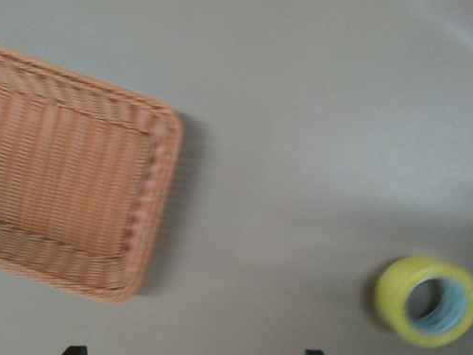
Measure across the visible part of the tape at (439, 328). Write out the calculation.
Actual size ≈ 11.3 cm
Edges: (412, 344), (440, 260)
Size in the image = sqrt((440 - 412)^2 + (344 - 260)^2) = 89 px
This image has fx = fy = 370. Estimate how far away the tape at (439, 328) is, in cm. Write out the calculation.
Distance = focal length * actual size / size in the image = 370 * 11.3 / 89 = 47.0 cm
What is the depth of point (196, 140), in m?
0.47
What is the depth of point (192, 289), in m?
0.51
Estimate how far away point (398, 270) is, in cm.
47.6
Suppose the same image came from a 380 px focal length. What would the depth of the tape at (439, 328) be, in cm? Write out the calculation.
Distance = focal length * actual size / size in the image = 380 * 11.3 / 89 = 48.2 cm
